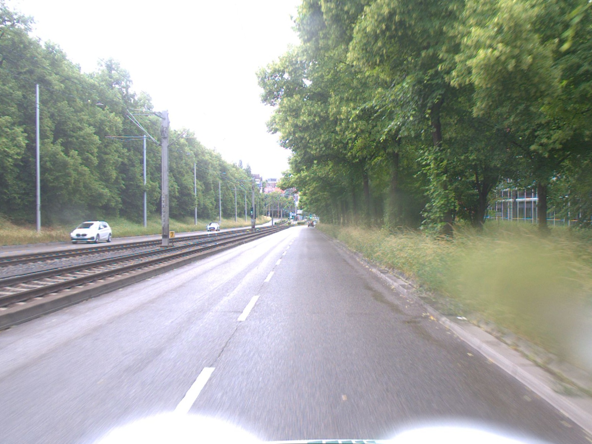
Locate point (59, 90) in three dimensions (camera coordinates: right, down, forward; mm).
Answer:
(-18333, -9715, 47288)

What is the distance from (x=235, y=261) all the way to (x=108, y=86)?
5060cm

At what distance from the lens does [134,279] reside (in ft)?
47.5

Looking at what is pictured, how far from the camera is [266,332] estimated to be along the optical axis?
27.1ft

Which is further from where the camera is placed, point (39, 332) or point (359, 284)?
point (359, 284)

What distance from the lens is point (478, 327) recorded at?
803 cm

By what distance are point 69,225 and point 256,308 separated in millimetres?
46017

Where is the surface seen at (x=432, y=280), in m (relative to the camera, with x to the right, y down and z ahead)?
(2.50, 1.02, 10.87)

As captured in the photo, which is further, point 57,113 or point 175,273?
point 57,113

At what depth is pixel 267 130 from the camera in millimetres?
34340

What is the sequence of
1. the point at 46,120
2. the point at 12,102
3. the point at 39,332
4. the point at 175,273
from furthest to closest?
the point at 46,120, the point at 12,102, the point at 175,273, the point at 39,332

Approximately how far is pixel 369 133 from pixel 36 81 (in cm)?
3301

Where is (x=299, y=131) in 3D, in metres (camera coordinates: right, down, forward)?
(0.14, -3.50, 24.24)

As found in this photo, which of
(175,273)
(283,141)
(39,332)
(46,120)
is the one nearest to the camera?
(39,332)

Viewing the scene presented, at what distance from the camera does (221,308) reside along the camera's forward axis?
1042 cm

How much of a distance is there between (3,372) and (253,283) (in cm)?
866

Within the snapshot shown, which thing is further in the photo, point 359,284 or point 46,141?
point 46,141

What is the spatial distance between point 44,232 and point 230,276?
102 ft

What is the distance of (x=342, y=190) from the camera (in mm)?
52747

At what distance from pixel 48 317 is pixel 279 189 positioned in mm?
44169

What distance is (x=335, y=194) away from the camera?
5274 centimetres

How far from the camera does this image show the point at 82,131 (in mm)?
54223

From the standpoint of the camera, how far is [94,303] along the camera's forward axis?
36.4ft
